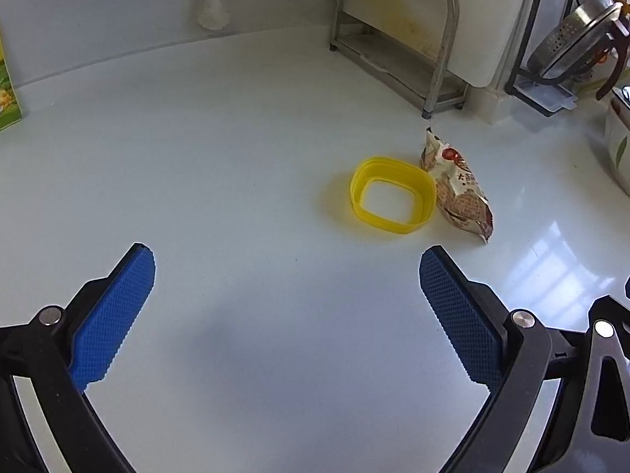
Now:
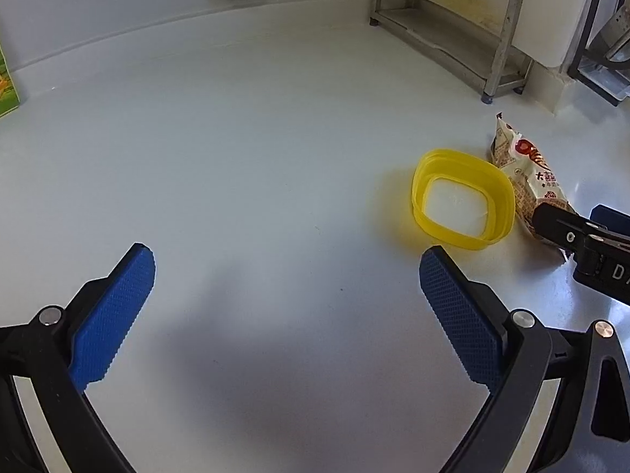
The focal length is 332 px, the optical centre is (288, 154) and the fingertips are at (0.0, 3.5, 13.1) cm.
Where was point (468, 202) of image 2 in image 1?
[400, 197]
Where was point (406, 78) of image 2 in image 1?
[356, 98]
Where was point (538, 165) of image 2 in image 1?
[460, 168]
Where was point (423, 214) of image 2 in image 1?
[360, 207]
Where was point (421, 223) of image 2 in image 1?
[359, 214]
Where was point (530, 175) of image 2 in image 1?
[452, 176]
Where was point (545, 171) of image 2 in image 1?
[466, 173]
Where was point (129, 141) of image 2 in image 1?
[124, 152]
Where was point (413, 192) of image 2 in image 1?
[352, 190]
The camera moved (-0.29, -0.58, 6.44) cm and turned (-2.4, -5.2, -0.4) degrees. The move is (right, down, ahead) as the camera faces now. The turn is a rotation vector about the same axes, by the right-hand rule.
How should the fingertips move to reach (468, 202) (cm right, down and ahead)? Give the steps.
In image 1: (400, 197)
Lens distortion: too large to triangulate
Estimated depth ≈ 20.3 cm
Right of the camera ≈ 12.4 cm
Down from the camera ≈ 3.3 cm
From the fingertips = (right, down, depth) - fingertips = (12.4, 3.3, 20.3) - (0.0, 3.5, 13.1) = (12.4, -0.2, 7.2) cm
Is that point where the fingertips would close? no
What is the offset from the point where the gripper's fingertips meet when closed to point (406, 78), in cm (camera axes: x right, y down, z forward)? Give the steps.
In image 1: (356, 98)
Lens distortion: too large to triangulate
Estimated depth ≈ 32.4 cm
Right of the camera ≈ 12.4 cm
Down from the camera ≈ -7.9 cm
From the fingertips = (right, down, depth) - fingertips = (12.4, -7.9, 32.4) - (0.0, 3.5, 13.1) = (12.4, -11.4, 19.3) cm
Is that point where the fingertips would close? no
